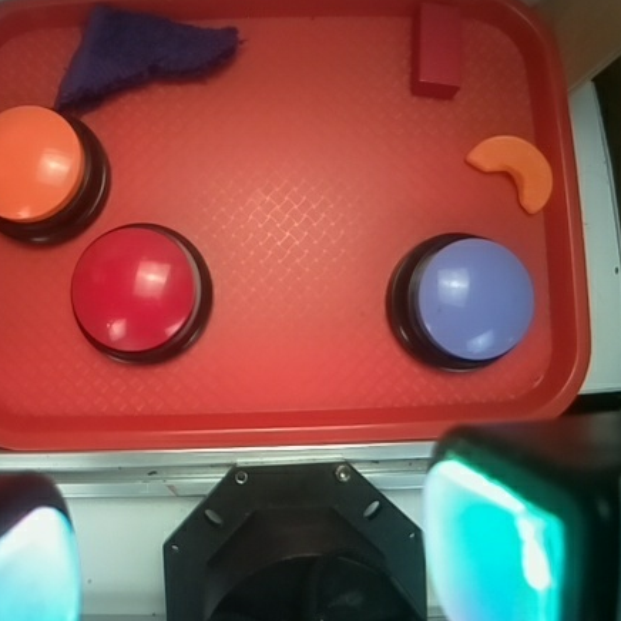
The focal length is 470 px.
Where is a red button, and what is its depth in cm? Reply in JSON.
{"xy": [138, 288], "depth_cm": 25.7}
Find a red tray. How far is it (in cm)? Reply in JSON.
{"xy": [292, 197], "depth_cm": 30.2}
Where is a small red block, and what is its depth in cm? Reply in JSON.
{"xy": [437, 49], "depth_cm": 30.0}
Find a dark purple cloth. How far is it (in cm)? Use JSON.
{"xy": [138, 51], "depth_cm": 28.9}
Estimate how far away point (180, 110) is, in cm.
30.4
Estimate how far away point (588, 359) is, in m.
0.28
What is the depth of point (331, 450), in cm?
28.9
